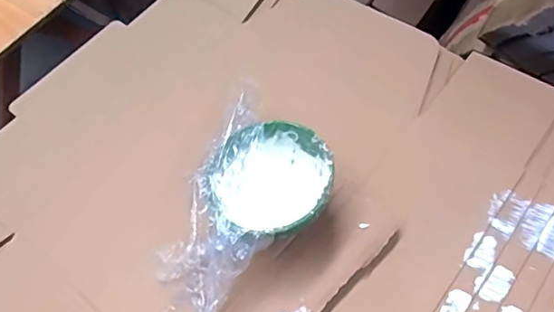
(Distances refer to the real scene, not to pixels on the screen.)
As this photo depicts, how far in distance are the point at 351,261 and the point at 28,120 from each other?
0.442 metres

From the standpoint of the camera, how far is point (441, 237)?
546 millimetres

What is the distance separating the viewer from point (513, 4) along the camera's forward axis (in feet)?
2.463

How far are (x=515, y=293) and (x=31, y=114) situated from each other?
603mm

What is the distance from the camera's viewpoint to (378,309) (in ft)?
1.698

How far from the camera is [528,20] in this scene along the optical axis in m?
0.704

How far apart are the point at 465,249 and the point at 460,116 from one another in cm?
17.6

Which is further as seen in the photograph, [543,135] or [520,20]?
[520,20]

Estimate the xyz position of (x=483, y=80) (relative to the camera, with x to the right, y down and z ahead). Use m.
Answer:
(0.268, -0.097, 0.668)

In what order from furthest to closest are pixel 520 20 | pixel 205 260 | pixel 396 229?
pixel 520 20, pixel 396 229, pixel 205 260

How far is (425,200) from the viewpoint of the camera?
56.8 cm

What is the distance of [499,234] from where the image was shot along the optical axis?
0.548 m

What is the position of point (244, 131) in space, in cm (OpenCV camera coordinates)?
(-3.5, -2.7, 56.0)

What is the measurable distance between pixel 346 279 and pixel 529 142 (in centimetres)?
28.0

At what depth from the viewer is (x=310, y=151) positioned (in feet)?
1.835

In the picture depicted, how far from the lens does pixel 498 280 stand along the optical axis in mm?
526

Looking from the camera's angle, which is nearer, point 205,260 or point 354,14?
point 205,260

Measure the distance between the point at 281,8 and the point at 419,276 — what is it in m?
0.444

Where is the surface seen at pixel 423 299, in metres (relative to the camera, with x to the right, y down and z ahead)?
(0.147, 0.145, 0.518)

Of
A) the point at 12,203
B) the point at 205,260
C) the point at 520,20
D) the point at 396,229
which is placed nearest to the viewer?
the point at 205,260

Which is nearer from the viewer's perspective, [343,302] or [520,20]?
[343,302]

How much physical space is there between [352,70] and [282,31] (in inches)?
4.93

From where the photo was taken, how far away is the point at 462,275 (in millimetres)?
529
